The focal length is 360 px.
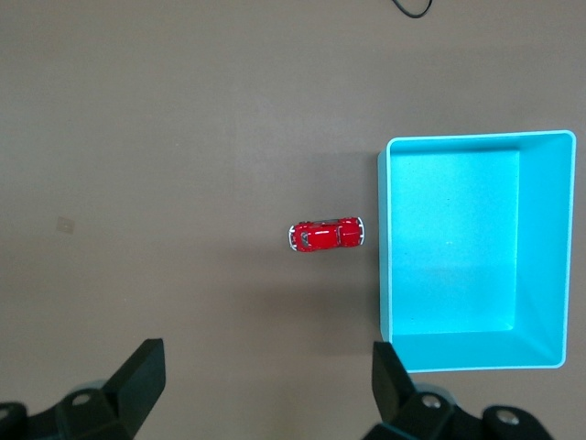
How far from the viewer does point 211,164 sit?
557 millimetres

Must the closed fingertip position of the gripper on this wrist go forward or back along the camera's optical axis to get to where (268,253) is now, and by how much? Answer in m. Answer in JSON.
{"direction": "forward", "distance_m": 0.408}

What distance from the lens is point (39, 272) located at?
0.584 m

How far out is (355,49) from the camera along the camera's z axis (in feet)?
1.748

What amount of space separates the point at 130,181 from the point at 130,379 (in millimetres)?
504

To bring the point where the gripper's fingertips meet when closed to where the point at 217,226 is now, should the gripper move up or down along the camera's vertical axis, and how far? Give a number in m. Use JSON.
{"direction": "up", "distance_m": 0.051}

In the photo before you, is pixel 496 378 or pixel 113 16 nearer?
pixel 113 16

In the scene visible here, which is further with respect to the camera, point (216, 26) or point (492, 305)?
point (492, 305)

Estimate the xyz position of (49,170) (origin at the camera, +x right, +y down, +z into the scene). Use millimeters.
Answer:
(-394, -81, 564)

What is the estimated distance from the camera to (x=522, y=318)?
1.828ft

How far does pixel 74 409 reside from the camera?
0.101m

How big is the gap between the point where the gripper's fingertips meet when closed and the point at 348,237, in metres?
0.377

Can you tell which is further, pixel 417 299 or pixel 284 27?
pixel 417 299

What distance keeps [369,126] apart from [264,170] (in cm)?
17.7

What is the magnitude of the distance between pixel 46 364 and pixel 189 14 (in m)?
0.624

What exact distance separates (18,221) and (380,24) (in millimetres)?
653

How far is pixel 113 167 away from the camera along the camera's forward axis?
0.561 m

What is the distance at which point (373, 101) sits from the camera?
541 millimetres

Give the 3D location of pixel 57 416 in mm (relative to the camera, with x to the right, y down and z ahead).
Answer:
(-68, 56, 100)

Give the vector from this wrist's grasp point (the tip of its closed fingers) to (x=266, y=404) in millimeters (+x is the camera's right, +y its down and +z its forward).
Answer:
(-38, 253, 438)

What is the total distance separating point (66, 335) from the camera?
1.953 feet

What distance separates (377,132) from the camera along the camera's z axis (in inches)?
21.52

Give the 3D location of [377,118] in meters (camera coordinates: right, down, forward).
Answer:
(0.127, -0.158, 0.544)

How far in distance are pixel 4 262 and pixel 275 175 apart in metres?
0.474

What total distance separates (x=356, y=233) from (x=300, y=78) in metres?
0.250
